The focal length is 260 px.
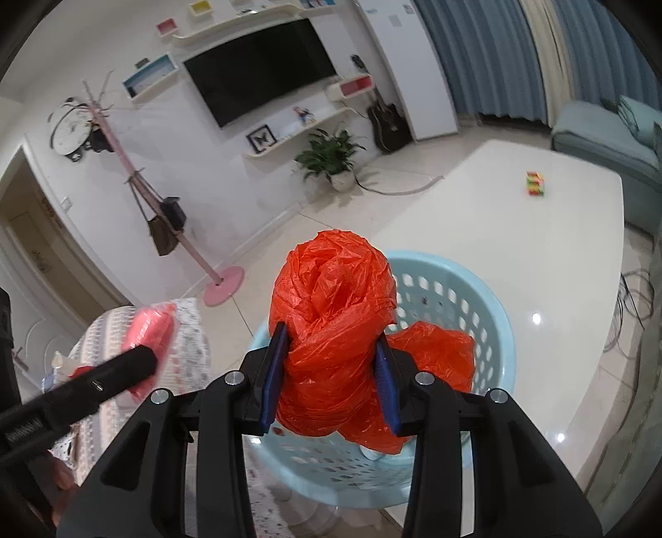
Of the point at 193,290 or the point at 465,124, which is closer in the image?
the point at 193,290

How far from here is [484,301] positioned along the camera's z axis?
0.192 metres

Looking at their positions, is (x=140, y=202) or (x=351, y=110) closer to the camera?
(x=140, y=202)

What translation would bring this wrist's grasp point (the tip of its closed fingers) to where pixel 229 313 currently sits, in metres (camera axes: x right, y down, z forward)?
(-0.620, 0.235, 1.329)

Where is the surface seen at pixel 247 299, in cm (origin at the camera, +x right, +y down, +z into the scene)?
(-50.9, 18.0, 149.0)

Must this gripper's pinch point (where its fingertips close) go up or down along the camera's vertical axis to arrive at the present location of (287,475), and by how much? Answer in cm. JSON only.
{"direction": "down", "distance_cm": 12.7}

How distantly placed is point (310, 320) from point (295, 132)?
1.901m

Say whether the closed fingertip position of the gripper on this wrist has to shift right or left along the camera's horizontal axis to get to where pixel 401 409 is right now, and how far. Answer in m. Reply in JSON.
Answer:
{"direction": "right", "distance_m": 0.020}

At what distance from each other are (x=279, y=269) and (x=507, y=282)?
132.0 centimetres

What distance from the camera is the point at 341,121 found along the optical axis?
75.74 inches

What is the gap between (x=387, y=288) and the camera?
0.382 ft

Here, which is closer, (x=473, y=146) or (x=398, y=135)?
(x=473, y=146)

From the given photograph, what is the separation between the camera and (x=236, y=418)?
61 mm

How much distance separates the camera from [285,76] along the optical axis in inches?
58.14

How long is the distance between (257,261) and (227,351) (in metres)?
0.709

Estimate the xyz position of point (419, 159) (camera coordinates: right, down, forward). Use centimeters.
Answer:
(73.8, -91.2, 189.4)

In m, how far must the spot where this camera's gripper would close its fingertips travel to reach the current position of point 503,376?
0.129

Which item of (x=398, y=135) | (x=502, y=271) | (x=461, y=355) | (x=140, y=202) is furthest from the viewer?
(x=398, y=135)

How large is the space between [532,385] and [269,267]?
153.7 cm

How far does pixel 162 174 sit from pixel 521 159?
2002 millimetres

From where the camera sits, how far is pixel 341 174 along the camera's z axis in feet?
5.957

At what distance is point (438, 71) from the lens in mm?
1580

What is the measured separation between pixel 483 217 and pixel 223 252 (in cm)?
174.8

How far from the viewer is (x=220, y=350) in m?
1.264

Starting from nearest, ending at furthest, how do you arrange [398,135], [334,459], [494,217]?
[334,459]
[494,217]
[398,135]

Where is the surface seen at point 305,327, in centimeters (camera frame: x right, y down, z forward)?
(-1.1, 2.5, 10.5)

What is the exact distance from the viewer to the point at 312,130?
182.1 cm
